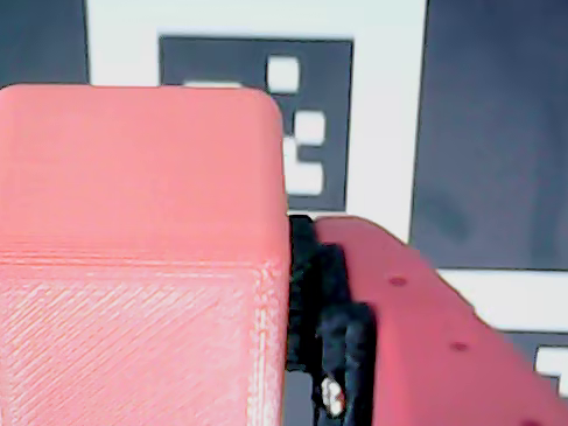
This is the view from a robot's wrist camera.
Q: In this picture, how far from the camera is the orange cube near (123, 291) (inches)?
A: 4 in.
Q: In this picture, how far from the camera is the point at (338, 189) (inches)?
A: 9 in.
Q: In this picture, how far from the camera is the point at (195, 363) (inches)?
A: 4 in.
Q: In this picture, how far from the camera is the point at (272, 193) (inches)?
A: 4 in.
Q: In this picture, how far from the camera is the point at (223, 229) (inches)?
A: 4 in.
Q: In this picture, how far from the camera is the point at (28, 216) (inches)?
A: 4 in.
